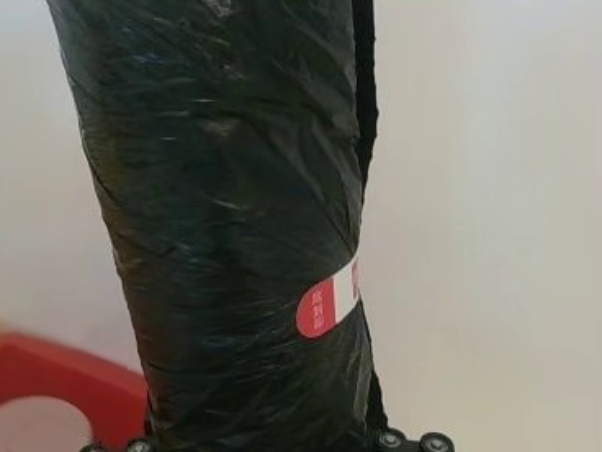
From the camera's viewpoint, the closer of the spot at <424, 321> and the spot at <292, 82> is the spot at <292, 82>.
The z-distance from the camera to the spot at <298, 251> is 11.0 centimeters.
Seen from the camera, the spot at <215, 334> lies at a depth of 11.2 centimeters.
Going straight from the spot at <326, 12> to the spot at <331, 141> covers 2.0 centimeters.
